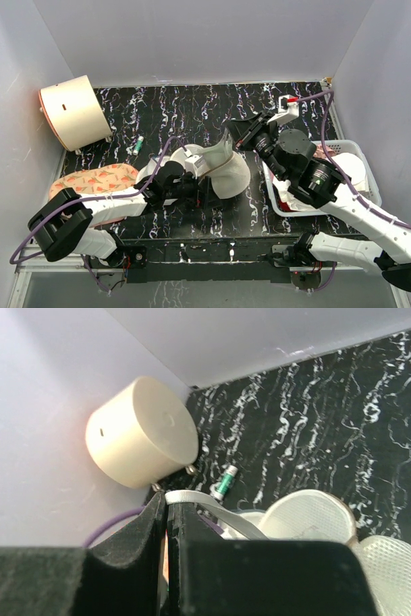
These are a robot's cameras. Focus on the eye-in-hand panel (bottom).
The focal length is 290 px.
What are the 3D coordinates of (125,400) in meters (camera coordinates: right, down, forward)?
(-0.177, -0.137, 0.638)

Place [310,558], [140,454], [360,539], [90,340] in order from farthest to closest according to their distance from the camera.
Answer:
[90,340]
[140,454]
[360,539]
[310,558]

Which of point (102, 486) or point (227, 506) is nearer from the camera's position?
point (227, 506)

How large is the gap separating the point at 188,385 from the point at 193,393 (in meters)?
0.041

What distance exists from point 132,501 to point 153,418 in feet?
1.045

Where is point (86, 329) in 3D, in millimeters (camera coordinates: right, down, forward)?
(-320, -358, 765)

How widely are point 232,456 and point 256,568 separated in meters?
0.674

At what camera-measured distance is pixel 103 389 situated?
31.53 inches

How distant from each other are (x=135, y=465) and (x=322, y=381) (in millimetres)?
448

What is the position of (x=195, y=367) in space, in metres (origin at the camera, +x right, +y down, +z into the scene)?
(-0.033, -0.296, 0.911)

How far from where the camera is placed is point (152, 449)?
2.083ft

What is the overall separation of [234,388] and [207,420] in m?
0.119

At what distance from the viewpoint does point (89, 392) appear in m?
0.771

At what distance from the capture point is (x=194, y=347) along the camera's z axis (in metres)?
0.838

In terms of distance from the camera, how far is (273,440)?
2.117 feet

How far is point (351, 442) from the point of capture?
0.528 meters

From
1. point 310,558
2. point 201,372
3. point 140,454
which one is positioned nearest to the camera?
point 310,558

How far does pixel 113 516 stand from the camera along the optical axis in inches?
32.50

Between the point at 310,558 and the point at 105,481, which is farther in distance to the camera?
the point at 105,481

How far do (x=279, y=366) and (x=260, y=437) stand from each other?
0.704 feet

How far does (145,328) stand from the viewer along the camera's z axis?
832 millimetres

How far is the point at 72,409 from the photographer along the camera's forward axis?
740mm

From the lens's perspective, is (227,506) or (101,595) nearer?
(101,595)
